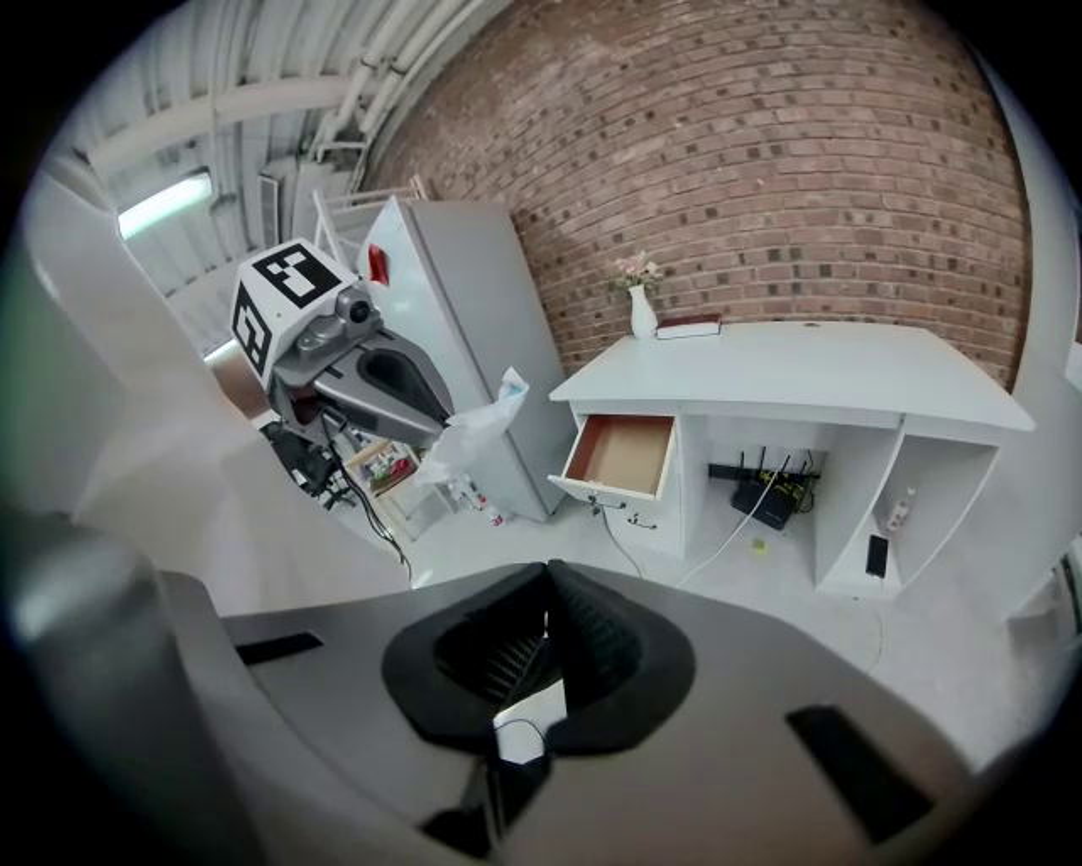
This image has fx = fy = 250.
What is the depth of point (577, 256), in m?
1.190
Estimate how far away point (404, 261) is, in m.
0.884
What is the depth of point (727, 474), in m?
1.248
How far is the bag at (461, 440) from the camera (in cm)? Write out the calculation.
Physical size ≈ 11.7 cm
Endpoints: (419, 482), (522, 380)
Apparent size = √((522 - 419)² + (482 - 380)²) = 145 px
Distance from the camera = focal length × physical size / apparent size = 250 × 11.7 / 145 = 20.2 cm
